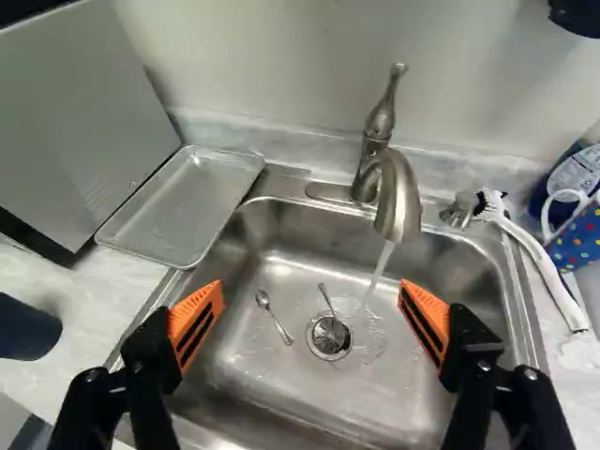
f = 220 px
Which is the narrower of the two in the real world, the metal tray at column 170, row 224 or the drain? the drain
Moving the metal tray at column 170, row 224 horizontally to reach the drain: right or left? right
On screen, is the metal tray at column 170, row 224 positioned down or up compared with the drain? up
